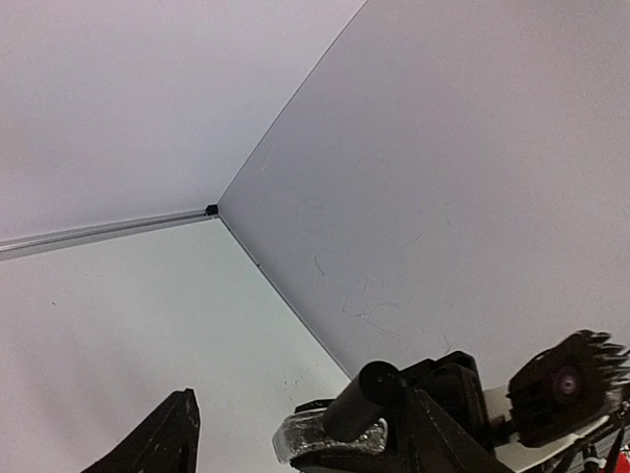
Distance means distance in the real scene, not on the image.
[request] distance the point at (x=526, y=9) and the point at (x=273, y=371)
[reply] 83.1 centimeters
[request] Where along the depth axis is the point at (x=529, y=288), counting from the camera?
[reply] 57.0 centimeters
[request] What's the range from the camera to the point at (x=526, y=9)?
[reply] 47.9 centimeters
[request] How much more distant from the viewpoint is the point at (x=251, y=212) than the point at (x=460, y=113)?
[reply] 26.4 centimeters
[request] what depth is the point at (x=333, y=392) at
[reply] 69.1 centimeters
